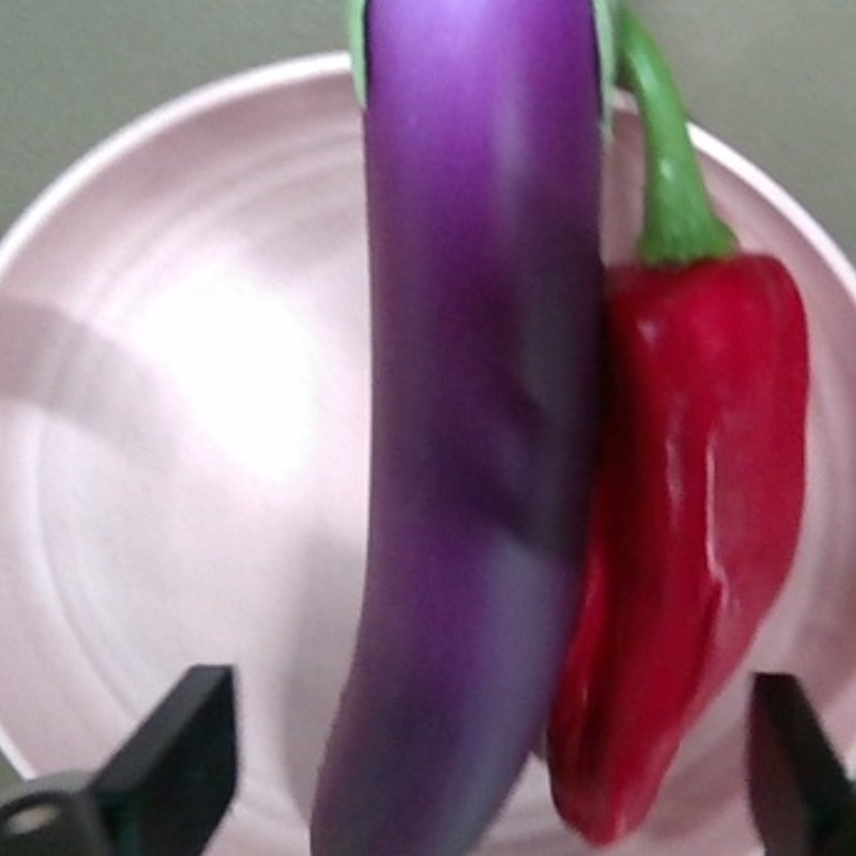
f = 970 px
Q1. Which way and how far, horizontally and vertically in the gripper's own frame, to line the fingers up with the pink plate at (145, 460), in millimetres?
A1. It's 77 mm to the left and 40 mm up.

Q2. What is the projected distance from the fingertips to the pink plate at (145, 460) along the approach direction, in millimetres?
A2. Estimated 43 mm.

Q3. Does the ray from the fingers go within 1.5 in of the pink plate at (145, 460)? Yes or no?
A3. No.

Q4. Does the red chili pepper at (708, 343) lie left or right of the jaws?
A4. Confirmed: right.

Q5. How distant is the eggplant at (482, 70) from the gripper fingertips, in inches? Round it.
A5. I estimate 4 in.

